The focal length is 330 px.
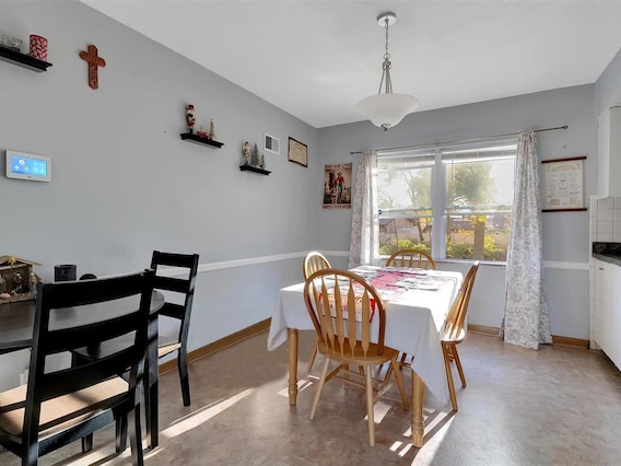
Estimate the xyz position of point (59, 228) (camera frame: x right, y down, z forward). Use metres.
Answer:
(-1.49, -0.03, 1.93)

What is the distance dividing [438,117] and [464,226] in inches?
51.1

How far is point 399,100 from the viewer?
6.66 feet

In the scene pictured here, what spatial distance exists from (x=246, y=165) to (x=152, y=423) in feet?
7.65

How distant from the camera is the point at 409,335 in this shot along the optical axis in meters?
1.71

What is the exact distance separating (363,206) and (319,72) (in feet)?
5.67

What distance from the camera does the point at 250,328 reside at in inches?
139

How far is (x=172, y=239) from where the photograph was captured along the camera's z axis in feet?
8.69

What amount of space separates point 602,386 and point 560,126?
237cm

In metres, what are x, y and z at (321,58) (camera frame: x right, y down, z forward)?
(0.09, -1.43, 2.73)

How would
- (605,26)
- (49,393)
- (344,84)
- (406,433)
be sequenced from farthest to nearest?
(344,84)
(605,26)
(406,433)
(49,393)

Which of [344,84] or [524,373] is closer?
[524,373]

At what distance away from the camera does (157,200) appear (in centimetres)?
253

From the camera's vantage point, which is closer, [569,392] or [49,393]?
[49,393]

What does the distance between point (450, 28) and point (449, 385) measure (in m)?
2.39

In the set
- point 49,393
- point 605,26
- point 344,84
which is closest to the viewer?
point 49,393

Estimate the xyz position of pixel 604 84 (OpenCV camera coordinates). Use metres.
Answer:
(2.57, -1.30, 3.01)

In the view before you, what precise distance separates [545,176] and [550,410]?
2285mm

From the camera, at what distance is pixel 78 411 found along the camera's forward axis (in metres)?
1.20

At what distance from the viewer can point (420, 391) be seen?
1739 mm

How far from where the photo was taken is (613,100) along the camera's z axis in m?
2.74

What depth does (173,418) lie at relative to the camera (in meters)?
1.98

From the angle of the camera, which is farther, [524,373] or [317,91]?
[317,91]
